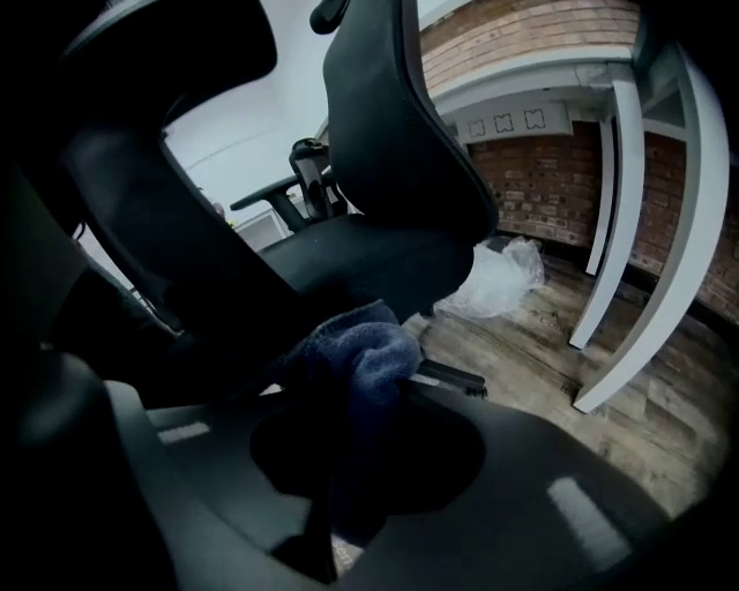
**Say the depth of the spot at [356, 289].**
approximately 5.9 in

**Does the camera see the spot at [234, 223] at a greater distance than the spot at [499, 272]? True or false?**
true

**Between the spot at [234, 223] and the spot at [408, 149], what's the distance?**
approximately 129.5 in

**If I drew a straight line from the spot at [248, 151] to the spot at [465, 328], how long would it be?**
approximately 141.0 in

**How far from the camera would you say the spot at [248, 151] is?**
approximately 76.6 in

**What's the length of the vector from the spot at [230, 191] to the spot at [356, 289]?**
approximately 132.9 in

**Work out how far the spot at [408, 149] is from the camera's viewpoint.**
approximately 6.1 in

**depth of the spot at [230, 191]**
approximately 81.4 in

